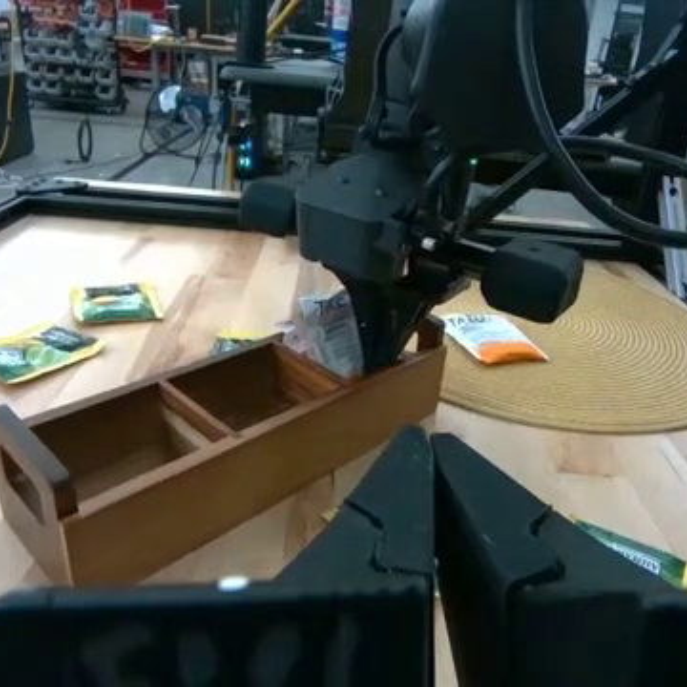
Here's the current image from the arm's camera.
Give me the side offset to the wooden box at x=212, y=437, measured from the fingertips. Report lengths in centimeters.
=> The side offset from the fingertips to the wooden box at x=212, y=437 works out to 9.2 cm left.
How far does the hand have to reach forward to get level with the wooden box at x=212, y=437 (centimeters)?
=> The approach depth from the fingertips to the wooden box at x=212, y=437 is about 17.2 cm.
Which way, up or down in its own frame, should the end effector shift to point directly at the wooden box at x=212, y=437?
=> In the end effector's frame, the vertical direction toward the wooden box at x=212, y=437 is down.
